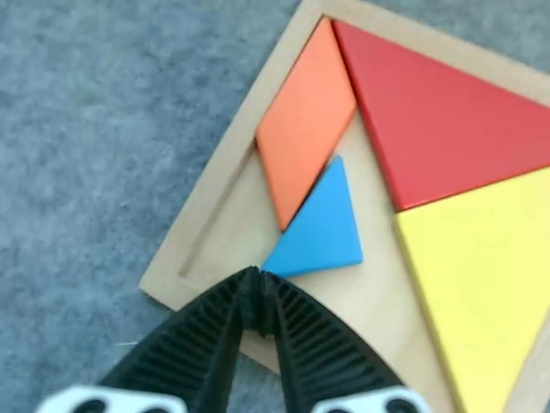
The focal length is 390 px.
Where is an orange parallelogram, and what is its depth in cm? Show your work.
Location: (305, 132)
Opposite edges: (271, 104), (337, 143)
Size in the image = sqrt((337 - 271)^2 + (143 - 104)^2) = 77 px
Actual size ≈ 2.6 cm
Depth = focal length * actual size / size in the image = 390 * 2.6 / 77 = 13.2 cm
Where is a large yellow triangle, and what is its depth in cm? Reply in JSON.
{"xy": [485, 275], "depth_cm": 11.4}
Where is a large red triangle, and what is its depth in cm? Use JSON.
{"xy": [430, 120], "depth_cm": 12.2}
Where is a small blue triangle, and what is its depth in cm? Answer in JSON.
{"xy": [322, 233], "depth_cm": 12.0}
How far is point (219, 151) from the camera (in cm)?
13.0
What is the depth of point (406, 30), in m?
0.13
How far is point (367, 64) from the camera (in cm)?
12.8
